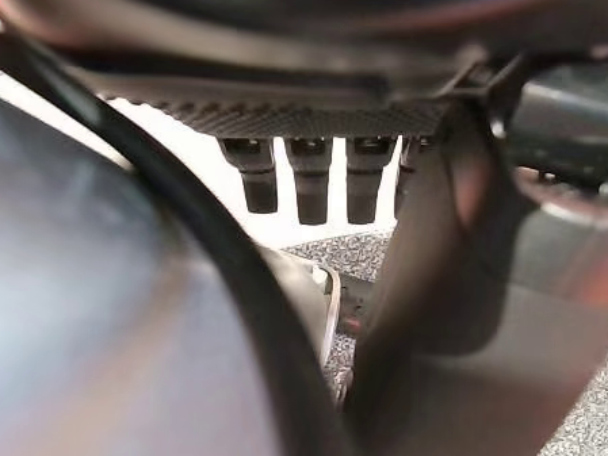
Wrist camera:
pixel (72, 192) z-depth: 0.074 m
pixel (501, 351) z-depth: 0.061 m
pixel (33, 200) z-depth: 0.070 m
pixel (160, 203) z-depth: 0.083 m
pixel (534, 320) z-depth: 0.057 m
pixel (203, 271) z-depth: 0.088 m
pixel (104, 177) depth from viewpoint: 0.079 m
